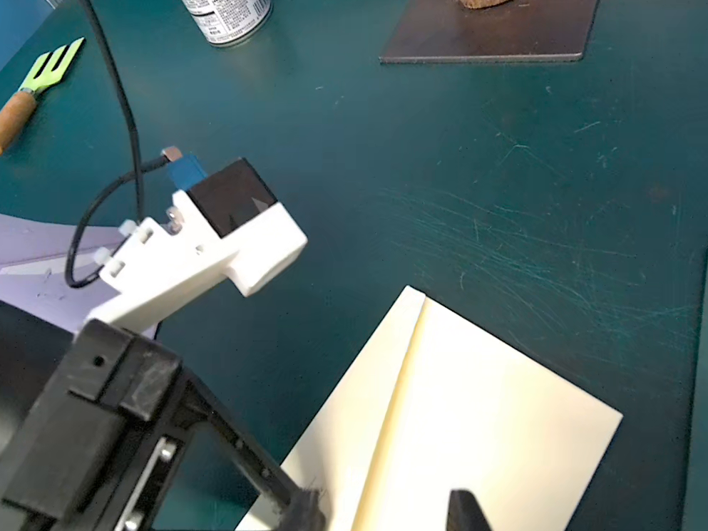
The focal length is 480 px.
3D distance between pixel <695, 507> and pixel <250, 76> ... 41.4 cm
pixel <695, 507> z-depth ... 17.0 cm
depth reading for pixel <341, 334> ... 26.1 cm
